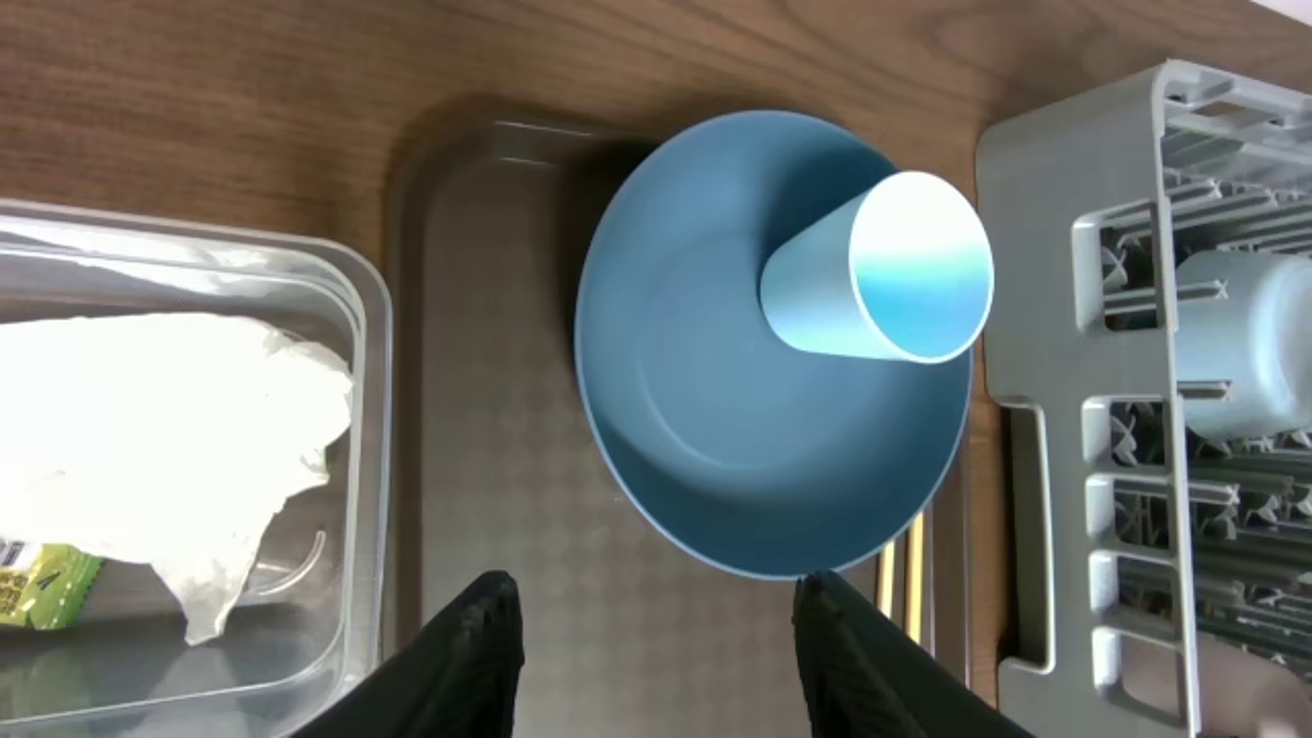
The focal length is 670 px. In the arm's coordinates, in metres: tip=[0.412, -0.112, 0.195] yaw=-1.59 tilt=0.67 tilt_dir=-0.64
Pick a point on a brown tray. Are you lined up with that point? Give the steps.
Brown tray: pixel (659, 634)
Spot straight below the gripper: (459, 483)
Error right in the image ≈ 0.091 m
Error up in the image ≈ -0.072 m
Image right, in the arm's axes = (cos(yaw), sin(yaw)) = (cos(-1.59), sin(-1.59)) = (-0.019, -1.000)
Image up, in the arm's axes = (-sin(yaw), cos(yaw)) = (1.000, -0.019)
Move = error right × image right + error up × image up = 0.091 × (-0.019, -1.000) + (-0.072) × (1.000, -0.019) = (-0.074, -0.090) m
Target = tip + move = (0.412, -0.112) + (-0.074, -0.090) = (0.338, -0.202) m
Distance to move = √((-0.074)² + (-0.090)²) = 0.117 m
Lined up (within 0.02 m)? 0.117 ≥ 0.02, so no
